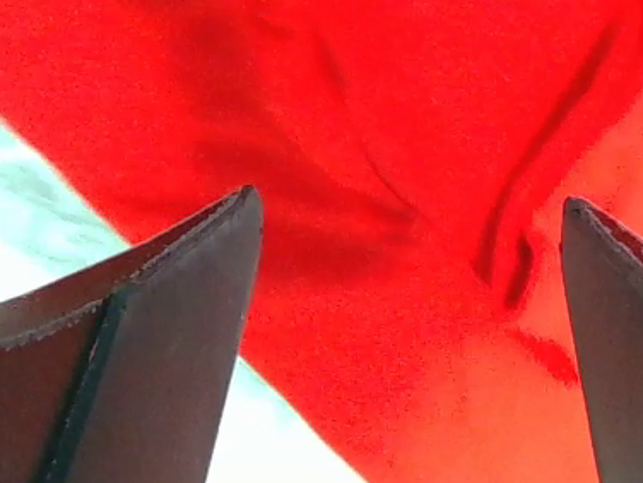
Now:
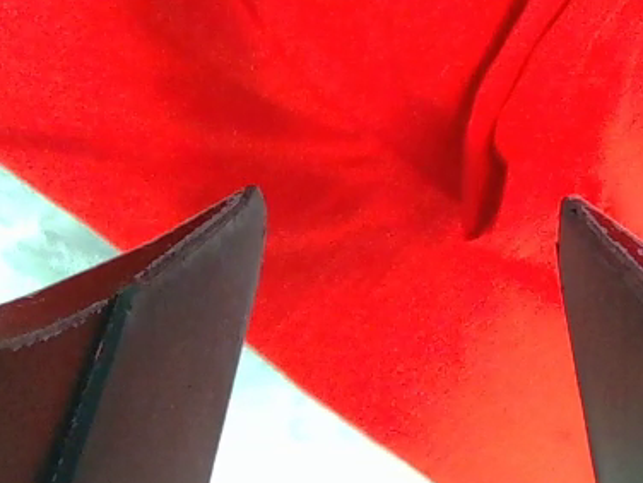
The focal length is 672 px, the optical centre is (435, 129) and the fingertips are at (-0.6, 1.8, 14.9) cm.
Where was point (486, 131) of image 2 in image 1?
[521, 225]
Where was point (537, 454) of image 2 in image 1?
out of view
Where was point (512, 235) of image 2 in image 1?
[535, 318]
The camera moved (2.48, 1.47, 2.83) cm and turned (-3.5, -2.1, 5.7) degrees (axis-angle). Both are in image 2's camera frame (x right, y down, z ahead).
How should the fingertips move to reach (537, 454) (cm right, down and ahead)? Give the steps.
Same point in image 1: out of view, so can't triangulate
Estimated depth ≈ 30.0 cm
Right of the camera = (x − centre x) × depth ÷ focal length = (537 − 435) × 30.0 ÷ 672 = 4.6 cm
Down from the camera = (y − centre y) × depth ÷ focal length = (454 − 129) × 30.0 ÷ 672 = 14.5 cm
Offset = (right, down, depth) − fingertips = (4.6, 14.5, 30.0) − (-0.6, 1.8, 14.9) = (5.2, 12.7, 15.1) cm
Between the fingers? no
